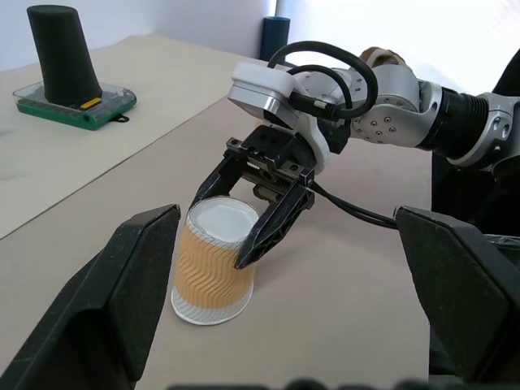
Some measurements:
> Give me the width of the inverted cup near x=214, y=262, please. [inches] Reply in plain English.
From the image, the width of the inverted cup near x=214, y=262 is estimated at 2.3 inches.
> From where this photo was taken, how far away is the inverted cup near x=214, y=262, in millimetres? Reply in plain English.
The inverted cup near x=214, y=262 sits 223 millimetres from the camera.
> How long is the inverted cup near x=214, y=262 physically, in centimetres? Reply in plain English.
At its longest, the inverted cup near x=214, y=262 measures roughly 10.6 centimetres.
